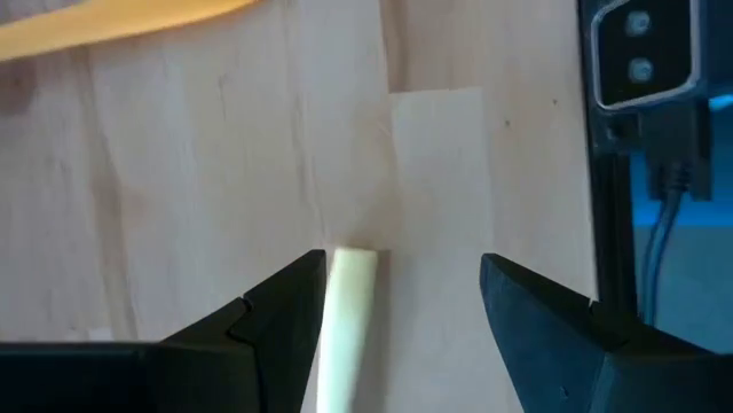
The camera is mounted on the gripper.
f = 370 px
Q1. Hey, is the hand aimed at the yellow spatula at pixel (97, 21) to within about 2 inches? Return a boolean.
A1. false

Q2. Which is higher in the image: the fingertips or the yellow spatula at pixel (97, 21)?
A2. the yellow spatula at pixel (97, 21)

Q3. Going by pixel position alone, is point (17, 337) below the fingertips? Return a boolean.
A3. true

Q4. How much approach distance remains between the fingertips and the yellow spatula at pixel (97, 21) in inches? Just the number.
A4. 2.5

